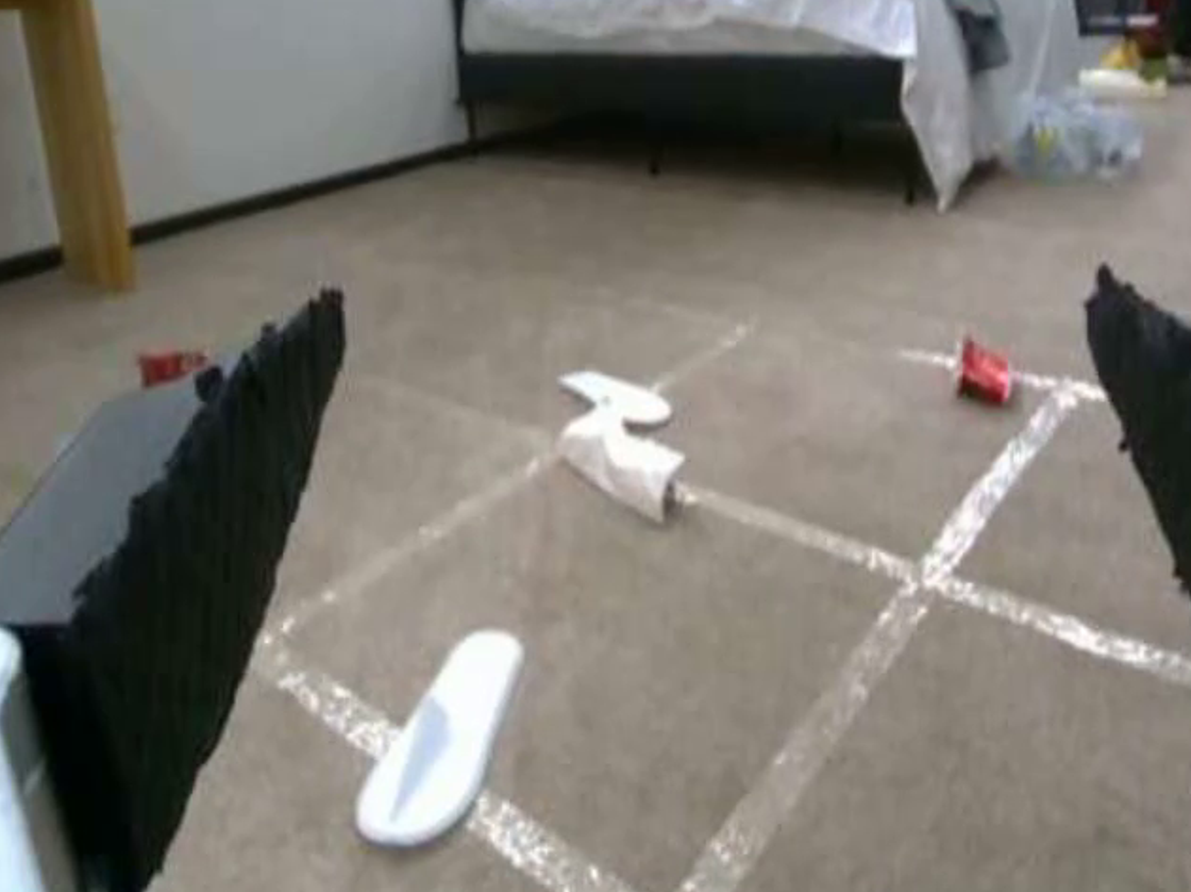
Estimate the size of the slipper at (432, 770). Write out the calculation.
Real size ≈ 25.2 cm
Endpoints: (384, 844), (518, 643)
Apparent size = sqrt((518 - 384)^2 + (844 - 643)^2) = 242 px
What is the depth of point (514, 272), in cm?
235.0
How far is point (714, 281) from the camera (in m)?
2.188
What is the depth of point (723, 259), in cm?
233.7
